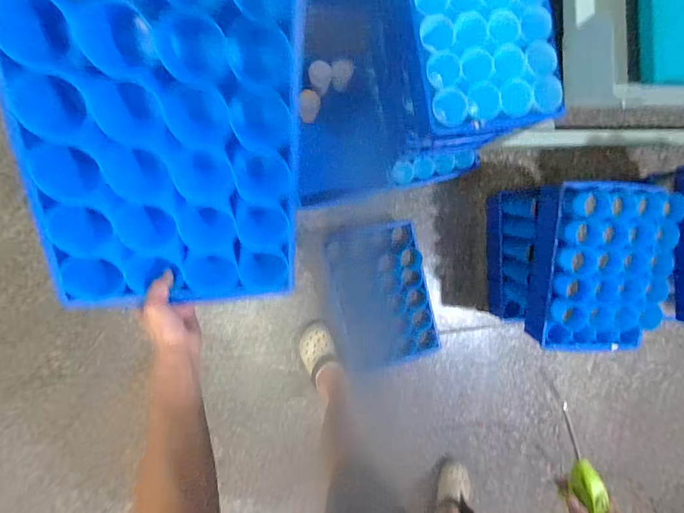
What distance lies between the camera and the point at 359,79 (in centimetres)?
111.3

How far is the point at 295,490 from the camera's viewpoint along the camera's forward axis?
1232mm

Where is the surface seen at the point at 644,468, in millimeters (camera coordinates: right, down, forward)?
(1091, 766, 1340)

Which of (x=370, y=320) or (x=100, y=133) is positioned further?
(x=370, y=320)

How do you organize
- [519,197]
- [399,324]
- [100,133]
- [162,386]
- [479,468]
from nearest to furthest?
[100,133]
[162,386]
[519,197]
[399,324]
[479,468]

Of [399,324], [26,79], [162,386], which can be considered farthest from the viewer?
[399,324]

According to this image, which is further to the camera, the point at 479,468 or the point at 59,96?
the point at 479,468

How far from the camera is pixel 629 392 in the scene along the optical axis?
129.7cm

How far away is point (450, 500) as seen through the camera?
1173 millimetres

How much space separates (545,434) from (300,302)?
0.940 metres

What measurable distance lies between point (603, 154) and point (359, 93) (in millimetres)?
837

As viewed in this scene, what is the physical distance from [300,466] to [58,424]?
2.204 feet

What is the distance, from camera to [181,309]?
1.665 feet

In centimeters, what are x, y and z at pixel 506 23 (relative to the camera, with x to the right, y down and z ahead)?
(30.0, -42.4, 69.7)

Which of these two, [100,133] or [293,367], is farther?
[293,367]

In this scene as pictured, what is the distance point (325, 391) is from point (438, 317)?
1.361ft

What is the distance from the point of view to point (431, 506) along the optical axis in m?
1.166

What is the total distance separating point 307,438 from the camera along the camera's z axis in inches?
48.42

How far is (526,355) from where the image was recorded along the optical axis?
1.269m

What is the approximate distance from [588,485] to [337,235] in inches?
33.04

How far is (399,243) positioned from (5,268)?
100.5 centimetres

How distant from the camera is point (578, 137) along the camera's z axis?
3.524 feet

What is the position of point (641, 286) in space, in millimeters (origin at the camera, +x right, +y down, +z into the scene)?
(685, 68, 849)
